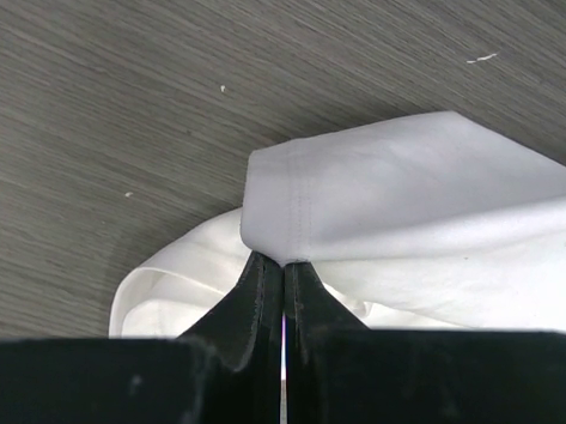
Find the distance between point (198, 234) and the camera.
23.7cm

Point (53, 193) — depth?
22.9cm

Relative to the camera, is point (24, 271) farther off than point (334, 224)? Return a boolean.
true

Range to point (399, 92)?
26.9cm

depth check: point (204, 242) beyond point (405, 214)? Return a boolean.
true

